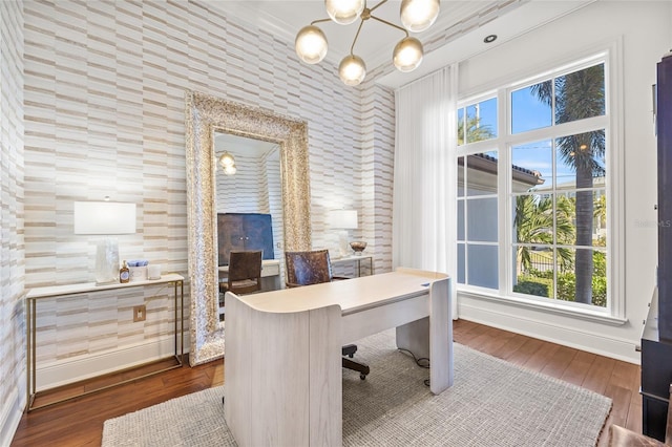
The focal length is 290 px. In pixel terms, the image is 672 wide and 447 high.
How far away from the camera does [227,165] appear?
2.84m

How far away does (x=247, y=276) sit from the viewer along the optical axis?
9.55ft

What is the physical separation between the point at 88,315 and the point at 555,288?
4.30 m

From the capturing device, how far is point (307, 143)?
338 centimetres

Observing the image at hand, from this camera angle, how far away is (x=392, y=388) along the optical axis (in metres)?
2.05

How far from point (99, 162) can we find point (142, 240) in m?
0.69

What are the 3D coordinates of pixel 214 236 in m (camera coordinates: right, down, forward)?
(-1.14, 0.12, 2.71)

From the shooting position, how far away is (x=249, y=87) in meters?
3.06

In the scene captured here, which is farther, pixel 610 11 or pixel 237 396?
pixel 610 11

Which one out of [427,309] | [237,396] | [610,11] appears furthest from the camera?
[610,11]

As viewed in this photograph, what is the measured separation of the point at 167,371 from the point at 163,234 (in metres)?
1.13

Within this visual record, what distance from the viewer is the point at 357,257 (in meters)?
3.71

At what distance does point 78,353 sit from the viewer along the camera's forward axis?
2170 millimetres

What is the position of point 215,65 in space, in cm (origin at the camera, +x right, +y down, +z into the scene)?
(-118, -156, 283)

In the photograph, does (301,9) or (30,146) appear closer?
(30,146)

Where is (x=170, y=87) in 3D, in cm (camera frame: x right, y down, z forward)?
(-148, -121, 256)

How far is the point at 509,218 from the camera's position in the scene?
129 inches

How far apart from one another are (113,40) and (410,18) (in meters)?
2.33

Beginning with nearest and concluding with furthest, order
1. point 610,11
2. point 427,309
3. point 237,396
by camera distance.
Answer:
point 237,396, point 427,309, point 610,11

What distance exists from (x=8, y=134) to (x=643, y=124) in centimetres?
458

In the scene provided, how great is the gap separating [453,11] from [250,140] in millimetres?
2520

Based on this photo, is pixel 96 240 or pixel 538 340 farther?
pixel 538 340

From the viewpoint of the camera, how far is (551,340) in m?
2.86
